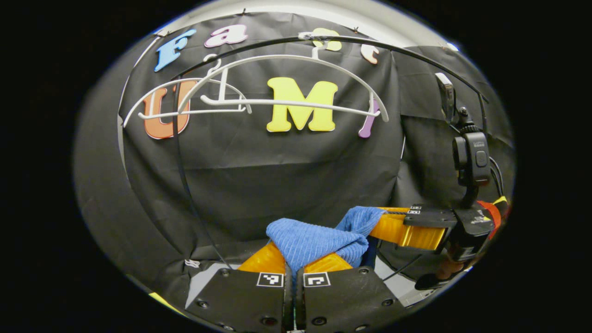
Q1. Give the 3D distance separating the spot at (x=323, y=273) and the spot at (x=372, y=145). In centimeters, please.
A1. Around 88.1 cm

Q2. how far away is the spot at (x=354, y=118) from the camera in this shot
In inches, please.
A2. Around 27.3 in

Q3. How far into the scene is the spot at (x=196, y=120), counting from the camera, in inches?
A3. Around 19.2 in

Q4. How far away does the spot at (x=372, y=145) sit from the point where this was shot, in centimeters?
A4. Around 78.9 cm

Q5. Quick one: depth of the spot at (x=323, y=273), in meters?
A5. Around 0.065 m

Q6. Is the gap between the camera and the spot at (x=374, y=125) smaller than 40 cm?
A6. No

